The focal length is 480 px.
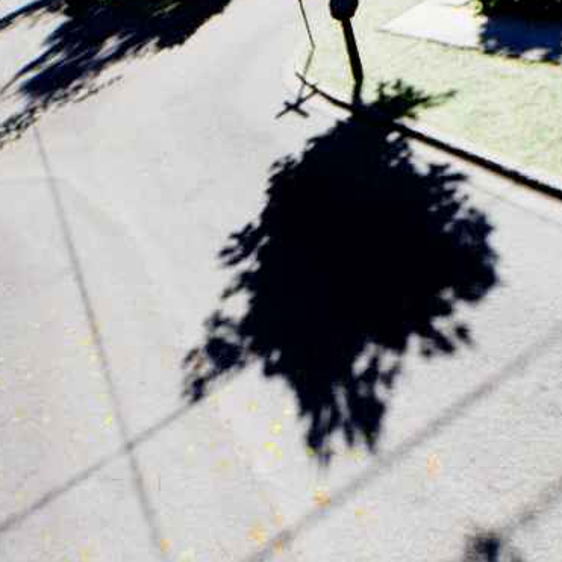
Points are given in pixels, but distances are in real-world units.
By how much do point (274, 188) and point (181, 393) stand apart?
3.68m

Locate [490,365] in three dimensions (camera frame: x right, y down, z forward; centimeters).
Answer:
(186, 76, 429)

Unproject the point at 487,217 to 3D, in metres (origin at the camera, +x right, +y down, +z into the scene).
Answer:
(2.37, -0.72, 5.60)

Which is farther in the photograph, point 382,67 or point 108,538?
point 382,67

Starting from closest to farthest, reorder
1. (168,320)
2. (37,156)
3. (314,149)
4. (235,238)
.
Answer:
(168,320), (235,238), (314,149), (37,156)

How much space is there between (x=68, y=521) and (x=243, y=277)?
3.32 m

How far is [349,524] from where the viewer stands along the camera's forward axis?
3.75 m

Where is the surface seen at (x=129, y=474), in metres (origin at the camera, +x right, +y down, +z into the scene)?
(-1.52, 1.95, 4.79)

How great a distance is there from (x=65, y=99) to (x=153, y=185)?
353 inches

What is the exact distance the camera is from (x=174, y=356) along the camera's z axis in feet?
18.9

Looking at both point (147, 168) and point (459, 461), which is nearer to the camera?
point (459, 461)

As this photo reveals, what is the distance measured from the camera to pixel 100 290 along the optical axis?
24.1ft

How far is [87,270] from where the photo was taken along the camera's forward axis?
7.89m

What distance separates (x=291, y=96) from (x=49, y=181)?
5.89 metres

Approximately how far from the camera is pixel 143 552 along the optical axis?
417 cm

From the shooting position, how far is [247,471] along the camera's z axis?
14.4ft

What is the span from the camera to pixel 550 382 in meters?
4.00

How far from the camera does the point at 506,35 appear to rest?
8.22 meters

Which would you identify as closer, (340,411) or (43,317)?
(340,411)

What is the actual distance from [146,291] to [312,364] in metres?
3.03

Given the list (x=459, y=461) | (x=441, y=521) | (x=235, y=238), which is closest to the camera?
(x=441, y=521)

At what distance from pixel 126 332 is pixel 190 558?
3.18m

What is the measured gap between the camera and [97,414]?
5.54 metres
